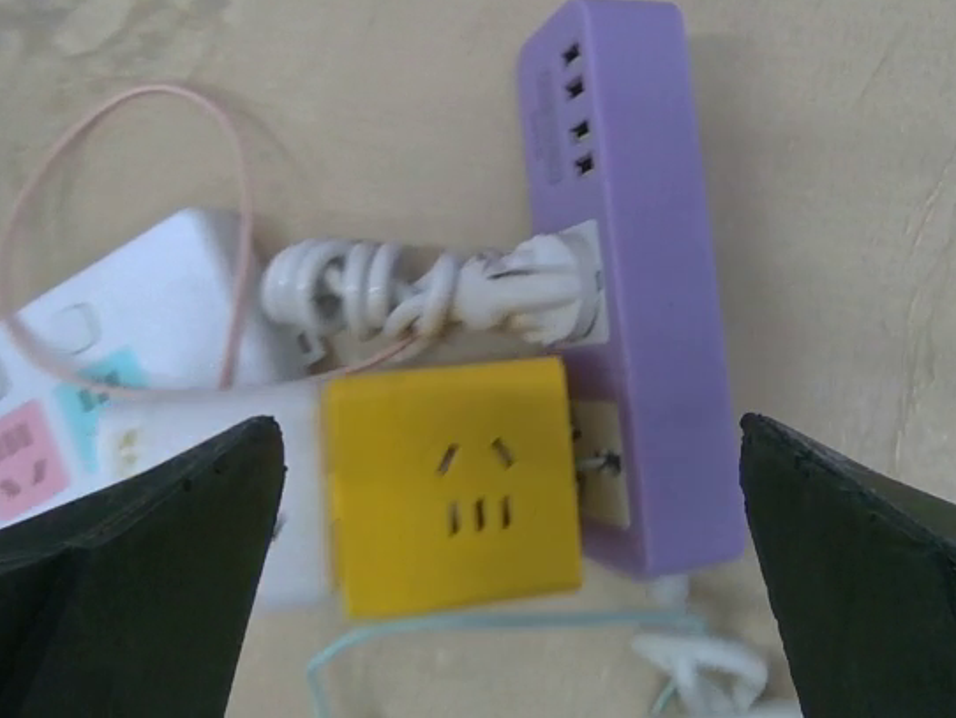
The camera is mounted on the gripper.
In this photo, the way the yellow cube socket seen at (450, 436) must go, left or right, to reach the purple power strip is right.
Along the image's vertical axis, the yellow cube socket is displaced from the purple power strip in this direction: down.
